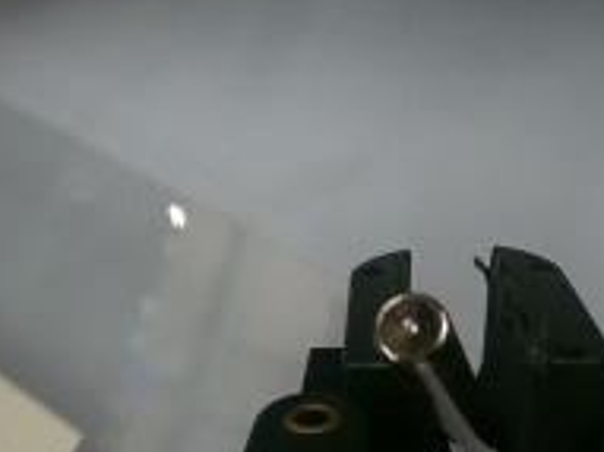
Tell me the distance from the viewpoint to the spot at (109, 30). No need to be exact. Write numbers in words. Twenty-five centimetres
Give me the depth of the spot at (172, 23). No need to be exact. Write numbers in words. Twenty-four centimetres
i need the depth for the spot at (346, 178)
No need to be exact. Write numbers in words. Nineteen centimetres
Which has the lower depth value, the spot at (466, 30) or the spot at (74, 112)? The spot at (466, 30)
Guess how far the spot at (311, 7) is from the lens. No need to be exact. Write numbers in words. Twenty-two centimetres
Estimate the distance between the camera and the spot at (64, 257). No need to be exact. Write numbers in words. Twenty-one centimetres
